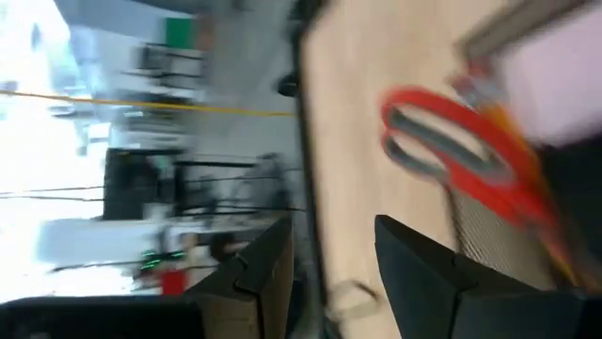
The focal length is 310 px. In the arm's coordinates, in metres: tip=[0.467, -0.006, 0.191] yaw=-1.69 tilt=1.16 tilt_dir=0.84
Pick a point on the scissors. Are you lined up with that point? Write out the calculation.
Scissors: pixel (492, 178)
Going straight down, the gripper lands at: (574, 229)
Gap right in the image ≈ -0.011 m
Gap up in the image ≈ 0.030 m
Image right, in the arm's axes = (cos(yaw), sin(yaw)) = (cos(-1.69), sin(-1.69)) = (-0.119, -0.993)
Image up, in the arm's axes = (-sin(yaw), cos(yaw)) = (0.993, -0.119)
Move = gap right × image right + gap up × image up = -0.011 × (-0.119, -0.993) + 0.030 × (0.993, -0.119) = (0.031, 0.007) m
Goal = tip + move = (0.467, -0.006) + (0.031, 0.007) = (0.498, 0.001) m
Distance to move = √(0.031² + 0.007²) = 0.032 m
Lined up (within 0.02 m)? 0.032 ≥ 0.02, so no
